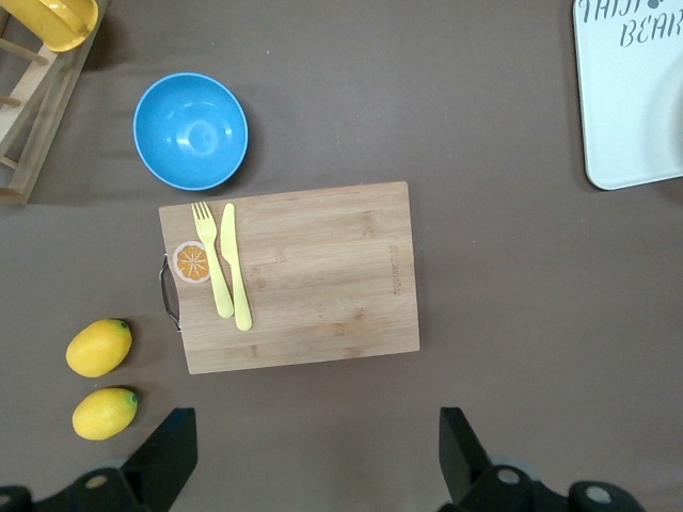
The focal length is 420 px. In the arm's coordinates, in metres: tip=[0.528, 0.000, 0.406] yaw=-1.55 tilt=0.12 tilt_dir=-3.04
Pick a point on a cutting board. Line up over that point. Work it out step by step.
Cutting board: pixel (326, 255)
Spot straight below the gripper: (333, 245)
Error right in the image ≈ -0.010 m
Error up in the image ≈ -0.014 m
Image right, in the arm's axes = (cos(yaw), sin(yaw)) = (cos(-1.55), sin(-1.55)) = (0.021, -1.000)
Image up, in the arm's axes = (-sin(yaw), cos(yaw)) = (1.000, 0.021)
Move = error right × image right + error up × image up = -0.010 × (0.021, -1.000) + (-0.014) × (1.000, 0.021) = (-0.014, 0.010) m
New position = tip + move = (0.528, 0.000) + (-0.014, 0.010) = (0.514, 0.010) m
Distance to move = √((-0.014)² + 0.010²) = 0.017 m
Lined up before the move (within 0.02 m)? 0.017 < 0.02, so yes
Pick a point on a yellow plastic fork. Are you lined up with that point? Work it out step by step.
Yellow plastic fork: pixel (207, 229)
Spot straight below the gripper: (333, 245)
Error right in the image ≈ -0.165 m
Error up in the image ≈ 0.025 m
Image right, in the arm's axes = (cos(yaw), sin(yaw)) = (cos(-1.55), sin(-1.55)) = (0.021, -1.000)
Image up, in the arm's axes = (-sin(yaw), cos(yaw)) = (1.000, 0.021)
Move = error right × image right + error up × image up = -0.165 × (0.021, -1.000) + 0.025 × (1.000, 0.021) = (0.022, 0.166) m
New position = tip + move = (0.528, 0.000) + (0.022, 0.166) = (0.550, 0.166) m
Distance to move = √(0.022² + 0.166²) = 0.167 m
Lined up (within 0.02 m)? 0.167 ≥ 0.02, so no
